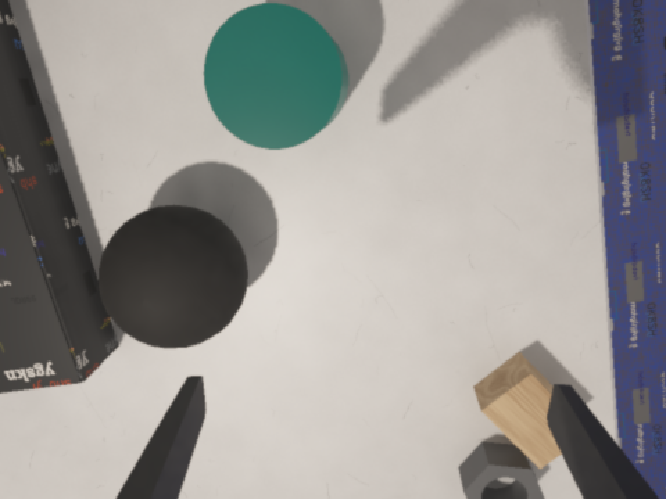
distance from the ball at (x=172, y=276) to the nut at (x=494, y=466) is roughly 16.4 centimeters
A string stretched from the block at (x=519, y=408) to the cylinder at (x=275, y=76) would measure 16.6 centimeters.
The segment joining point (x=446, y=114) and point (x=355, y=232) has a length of 6.1 centimeters.
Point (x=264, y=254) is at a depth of 23.7 centimeters.
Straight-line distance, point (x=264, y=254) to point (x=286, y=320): 3.3 centimeters.
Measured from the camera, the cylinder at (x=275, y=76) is 17.2 centimeters away.
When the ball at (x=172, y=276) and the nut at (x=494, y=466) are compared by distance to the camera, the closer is the ball.
